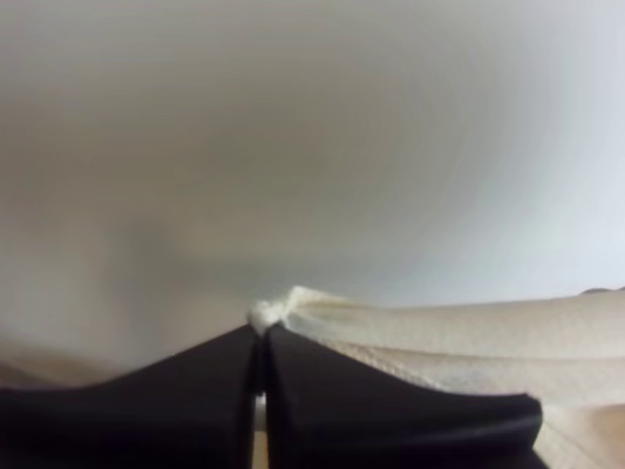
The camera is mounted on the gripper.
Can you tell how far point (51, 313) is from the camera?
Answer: 62.1 centimetres
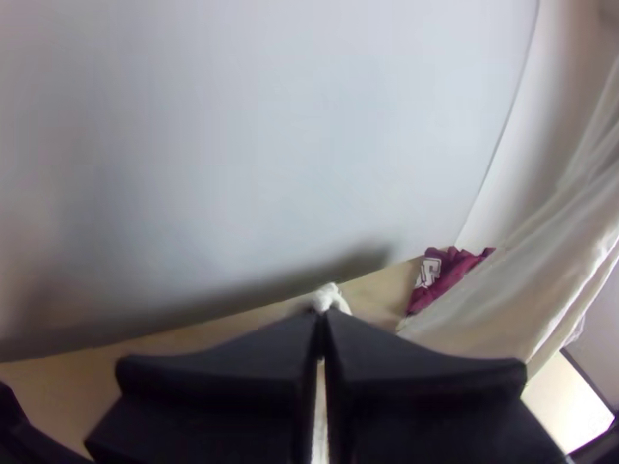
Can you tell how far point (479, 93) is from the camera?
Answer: 58.9 centimetres
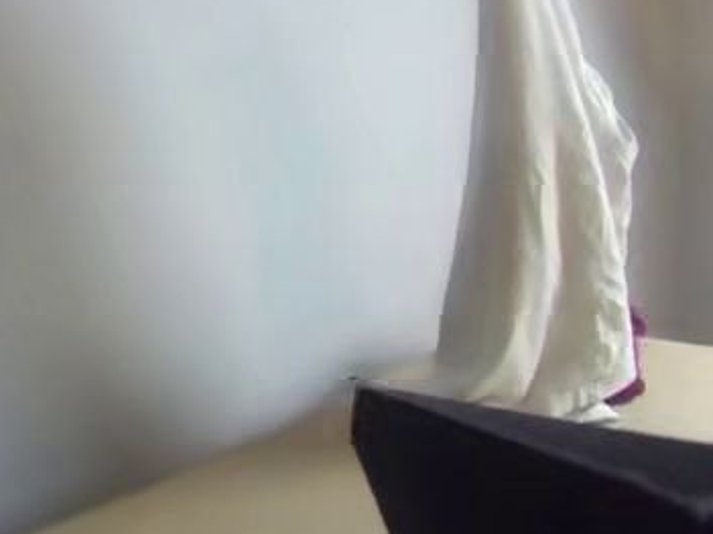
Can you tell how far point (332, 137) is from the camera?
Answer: 89.2 centimetres
